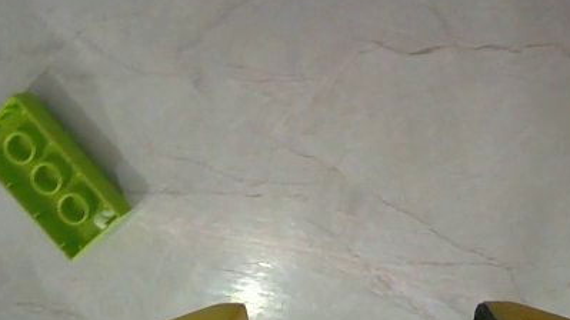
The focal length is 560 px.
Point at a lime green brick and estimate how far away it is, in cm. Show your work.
Pixel: (22, 142)
Opposite edges: (19, 201), (79, 146)
Apparent span = sqrt((79 - 19)^2 + (201 - 146)^2) = 81 px
Physical span ≈ 3.4 cm
Distance from the camera = focal length * physical span / apparent span = 560 * 3.4 / 81 = 23.5 cm
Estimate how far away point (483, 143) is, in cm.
20.8
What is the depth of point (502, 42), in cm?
20.1
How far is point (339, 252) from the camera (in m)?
0.22
